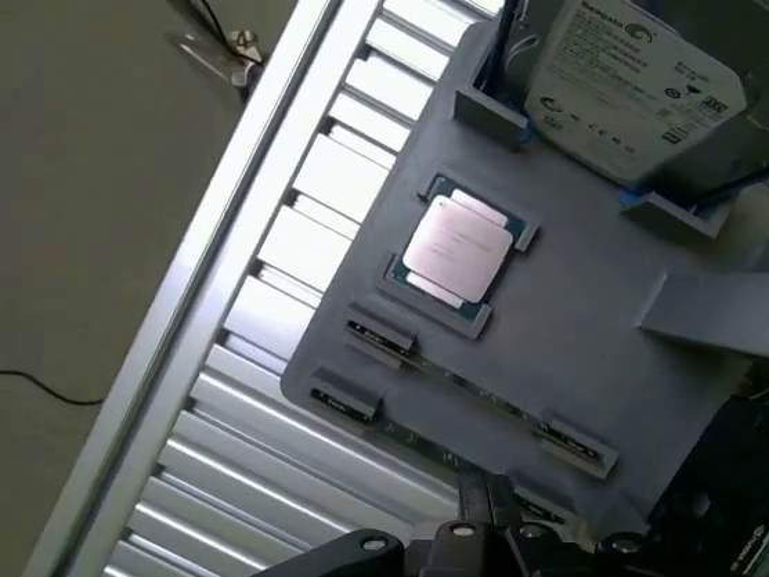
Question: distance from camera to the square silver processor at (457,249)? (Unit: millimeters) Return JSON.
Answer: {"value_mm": 256}

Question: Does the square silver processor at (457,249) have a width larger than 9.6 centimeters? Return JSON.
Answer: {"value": false}

